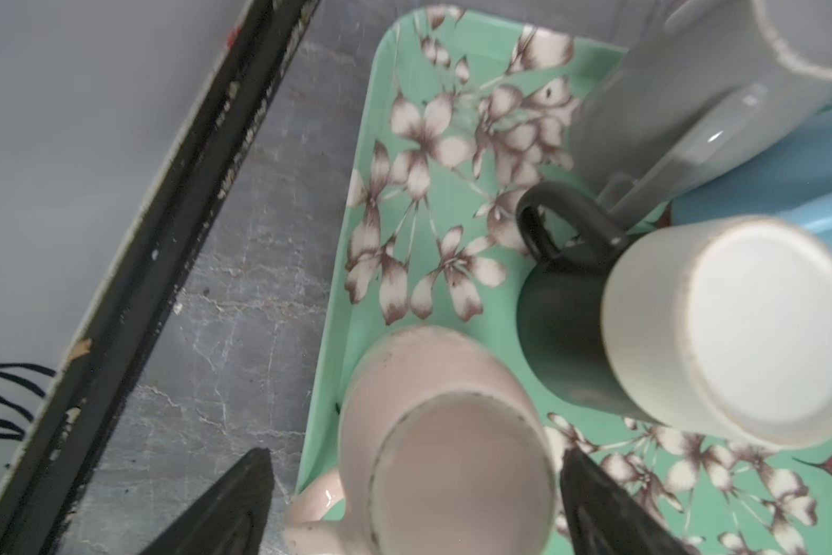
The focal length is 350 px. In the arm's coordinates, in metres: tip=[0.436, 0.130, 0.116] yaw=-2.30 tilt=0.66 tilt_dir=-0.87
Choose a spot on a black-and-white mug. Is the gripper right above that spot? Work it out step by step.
Black-and-white mug: at (725, 335)
Going straight down, the gripper lands at: (413, 467)
Offset right in the image ≈ 0.097 m
Offset up in the image ≈ 0.031 m
Image right, in the arm's axes = (cos(yaw), sin(yaw)) = (cos(-2.30), sin(-2.30)) = (-0.666, -0.746)
Image up, in the arm's axes = (-sin(yaw), cos(yaw)) = (0.746, -0.666)
Move = offset right · image right + offset up · image up = 0.097 · (-0.666, -0.746) + 0.031 · (0.746, -0.666) = (-0.041, -0.093) m
Target = tip + move = (0.436, 0.130) + (-0.041, -0.093) = (0.395, 0.037) m
Length of the move = √((-0.041)² + (-0.093)²) = 0.102 m
Lined up (within 0.02 m)? 0.102 ≥ 0.02, so no
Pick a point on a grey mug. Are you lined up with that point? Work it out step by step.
Grey mug: at (736, 49)
Going straight down, the gripper lands at: (413, 467)
Offset right in the image ≈ 0.123 m
Offset up in the image ≈ 0.129 m
Image right, in the arm's axes = (cos(yaw), sin(yaw)) = (cos(-2.30), sin(-2.30)) = (-0.666, -0.746)
Image up, in the arm's axes = (-sin(yaw), cos(yaw)) = (0.746, -0.666)
Move = offset right · image right + offset up · image up = 0.123 · (-0.666, -0.746) + 0.129 · (0.746, -0.666) = (0.014, -0.178) m
Target = tip + move = (0.436, 0.130) + (0.014, -0.178) = (0.450, -0.048) m
Length of the move = √(0.014² + (-0.178)²) = 0.179 m
Lined up (within 0.02 m)? 0.179 ≥ 0.02, so no
